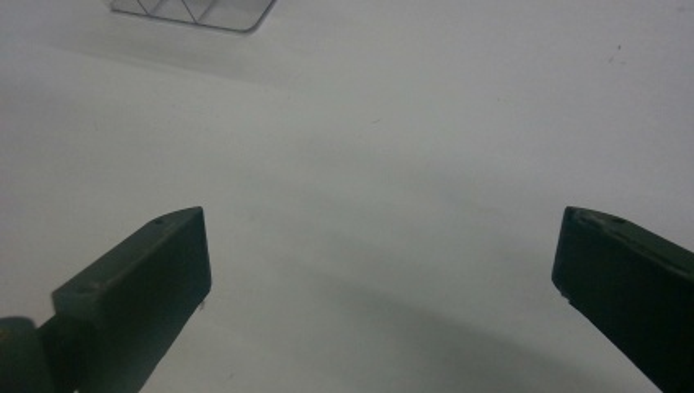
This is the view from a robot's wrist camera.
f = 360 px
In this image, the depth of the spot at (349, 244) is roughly 153 mm.
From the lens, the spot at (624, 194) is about 146 mm away.
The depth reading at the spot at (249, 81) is 205 mm.
